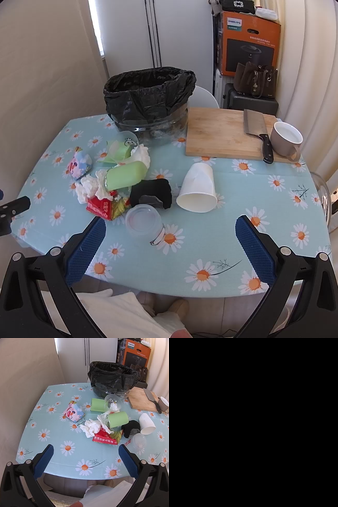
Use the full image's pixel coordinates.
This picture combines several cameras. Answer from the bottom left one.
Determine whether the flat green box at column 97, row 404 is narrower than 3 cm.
No.
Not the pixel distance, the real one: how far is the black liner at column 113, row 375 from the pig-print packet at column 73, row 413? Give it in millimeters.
237 mm.
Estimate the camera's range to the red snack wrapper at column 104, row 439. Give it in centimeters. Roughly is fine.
28 cm.
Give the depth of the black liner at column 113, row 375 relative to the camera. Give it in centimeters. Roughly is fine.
27 cm.
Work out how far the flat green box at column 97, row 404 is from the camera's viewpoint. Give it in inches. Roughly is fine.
15 in.
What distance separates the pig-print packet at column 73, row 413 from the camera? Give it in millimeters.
356 mm.
